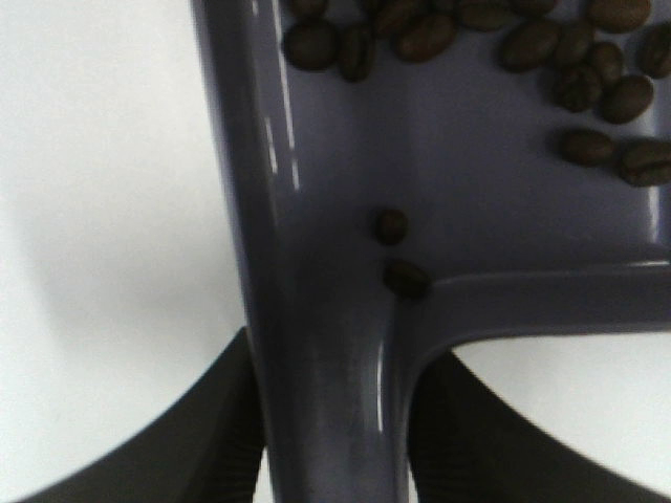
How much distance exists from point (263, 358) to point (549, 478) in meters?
0.060

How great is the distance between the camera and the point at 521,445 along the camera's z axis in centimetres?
7.2

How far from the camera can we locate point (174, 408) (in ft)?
0.276

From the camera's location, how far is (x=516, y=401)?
0.132 metres

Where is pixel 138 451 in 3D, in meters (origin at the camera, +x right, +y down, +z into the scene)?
(-0.026, 0.030, 0.071)

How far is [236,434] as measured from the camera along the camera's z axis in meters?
0.088

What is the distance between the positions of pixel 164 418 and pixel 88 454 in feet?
0.319

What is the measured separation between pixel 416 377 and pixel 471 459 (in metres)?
0.033

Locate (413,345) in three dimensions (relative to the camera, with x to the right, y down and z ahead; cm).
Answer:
(1.7, 2.4, 10.8)

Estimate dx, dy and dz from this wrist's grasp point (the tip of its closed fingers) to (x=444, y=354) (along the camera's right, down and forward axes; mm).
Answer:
(22, -7, -19)

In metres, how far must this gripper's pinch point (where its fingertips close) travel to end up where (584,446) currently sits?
0.071

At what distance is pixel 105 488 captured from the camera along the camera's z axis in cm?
6.1

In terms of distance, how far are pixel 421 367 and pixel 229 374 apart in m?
0.037

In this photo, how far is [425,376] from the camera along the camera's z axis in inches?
3.88

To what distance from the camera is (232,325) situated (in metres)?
0.139

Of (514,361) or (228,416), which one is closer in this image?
(228,416)

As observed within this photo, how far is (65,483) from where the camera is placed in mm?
63

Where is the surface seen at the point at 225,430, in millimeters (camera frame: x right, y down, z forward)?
(-16, 31, 80)

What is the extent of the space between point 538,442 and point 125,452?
5.7 cm

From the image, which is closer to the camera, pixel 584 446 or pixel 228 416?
pixel 228 416

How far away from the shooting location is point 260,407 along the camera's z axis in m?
0.107

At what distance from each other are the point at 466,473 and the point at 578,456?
1.5cm
